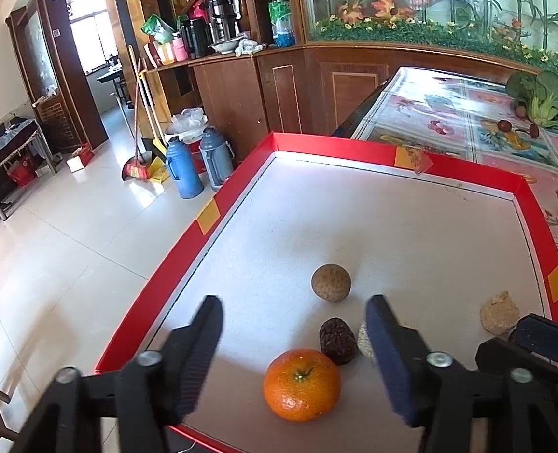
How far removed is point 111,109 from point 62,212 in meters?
2.43

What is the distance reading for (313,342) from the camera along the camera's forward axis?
0.509 feet

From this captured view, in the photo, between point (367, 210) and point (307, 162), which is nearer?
point (367, 210)

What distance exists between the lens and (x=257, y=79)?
1.32 meters

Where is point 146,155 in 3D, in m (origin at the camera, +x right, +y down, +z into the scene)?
(-1.013, -0.537, 2.062)

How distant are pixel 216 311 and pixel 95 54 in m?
4.98

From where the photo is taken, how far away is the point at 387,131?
342 mm

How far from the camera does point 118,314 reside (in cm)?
114.2

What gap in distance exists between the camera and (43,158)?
2.78 metres

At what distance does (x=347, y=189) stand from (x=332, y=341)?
148 mm

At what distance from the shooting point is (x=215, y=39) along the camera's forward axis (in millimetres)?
1423

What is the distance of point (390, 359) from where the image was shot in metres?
0.08

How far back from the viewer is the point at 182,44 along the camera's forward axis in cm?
135.8

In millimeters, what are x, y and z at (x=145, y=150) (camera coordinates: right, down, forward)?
(-1055, -593, 2123)

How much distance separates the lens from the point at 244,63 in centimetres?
128.1

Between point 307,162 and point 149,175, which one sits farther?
point 149,175

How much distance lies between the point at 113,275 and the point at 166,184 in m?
0.79

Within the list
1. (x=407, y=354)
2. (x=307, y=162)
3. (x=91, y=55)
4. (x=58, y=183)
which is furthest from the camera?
(x=91, y=55)

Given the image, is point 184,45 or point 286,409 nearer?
point 286,409

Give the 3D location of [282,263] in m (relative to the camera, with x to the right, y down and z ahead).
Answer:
(0.002, 0.025, 0.200)

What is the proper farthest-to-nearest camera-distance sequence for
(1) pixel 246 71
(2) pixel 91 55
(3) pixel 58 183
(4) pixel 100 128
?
(2) pixel 91 55 → (4) pixel 100 128 → (3) pixel 58 183 → (1) pixel 246 71

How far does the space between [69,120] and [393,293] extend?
150.60 inches

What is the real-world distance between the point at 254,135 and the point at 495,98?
1.30m
